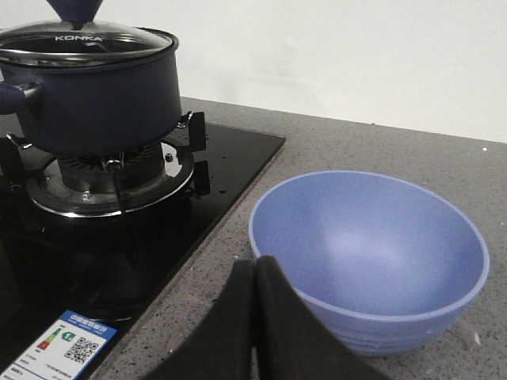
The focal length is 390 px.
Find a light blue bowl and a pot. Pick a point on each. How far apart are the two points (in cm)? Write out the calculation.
Light blue bowl: at (386, 261), depth ≈ 30.7 cm
Pot: at (89, 86), depth ≈ 32.4 cm
Difference across the image ≈ 28.0 cm
Depth difference = 32.4 − 30.7 = 1.7 cm
Distance = √(difference across the image² + depth difference²) = √(28.0² + 1.7²) = 28.1 cm
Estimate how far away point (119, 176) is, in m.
0.389
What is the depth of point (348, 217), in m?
0.326
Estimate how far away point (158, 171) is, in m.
0.432
